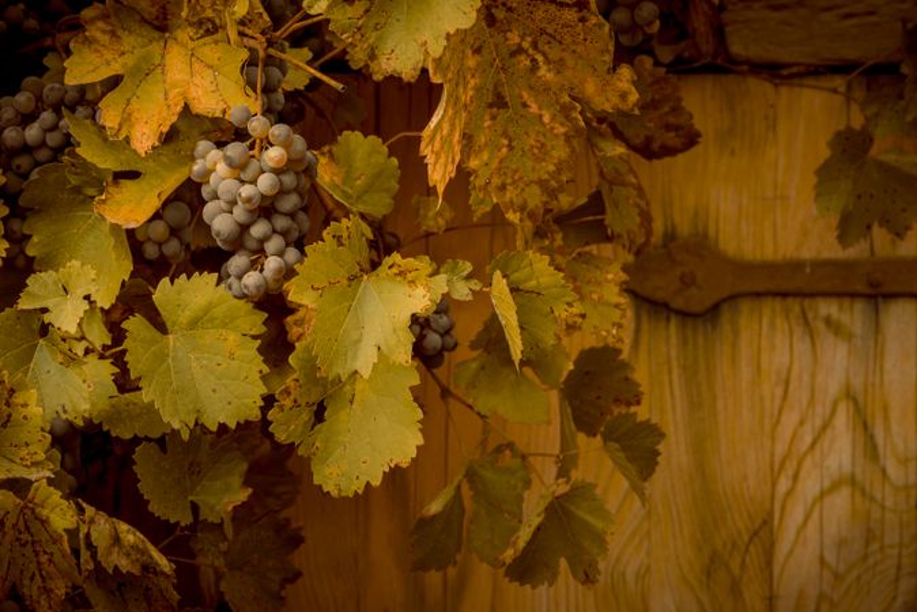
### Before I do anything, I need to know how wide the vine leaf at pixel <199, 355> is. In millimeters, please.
82

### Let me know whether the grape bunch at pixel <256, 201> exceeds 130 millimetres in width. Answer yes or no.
No

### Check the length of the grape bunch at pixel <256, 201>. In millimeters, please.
109

